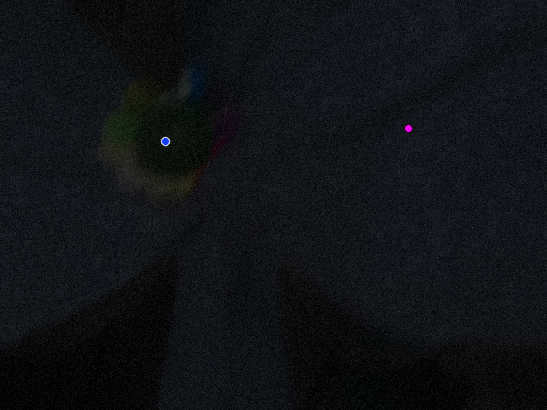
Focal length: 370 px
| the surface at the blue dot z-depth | 7.2 in |
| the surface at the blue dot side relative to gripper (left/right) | left |
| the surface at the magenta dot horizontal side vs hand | right |
